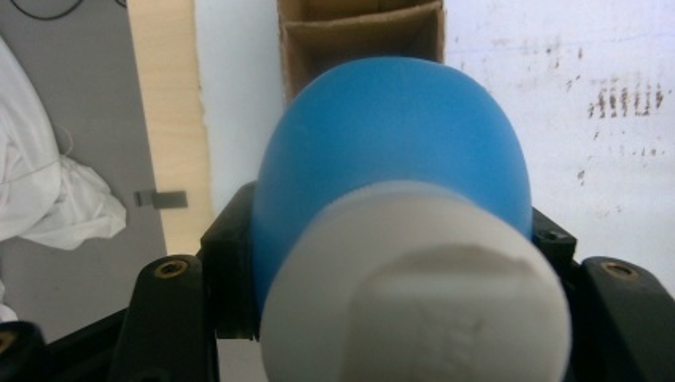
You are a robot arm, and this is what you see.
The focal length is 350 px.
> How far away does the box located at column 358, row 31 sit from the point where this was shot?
About 23.3 centimetres.
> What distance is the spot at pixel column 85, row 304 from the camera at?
About 121.4 centimetres.
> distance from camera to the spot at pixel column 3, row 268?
About 119.7 centimetres.
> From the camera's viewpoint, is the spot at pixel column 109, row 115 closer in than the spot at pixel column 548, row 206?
No.
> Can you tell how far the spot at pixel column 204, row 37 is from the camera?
About 38.0 centimetres.
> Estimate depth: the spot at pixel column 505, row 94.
About 36.4 centimetres.
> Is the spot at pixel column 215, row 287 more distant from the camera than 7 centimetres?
Yes.
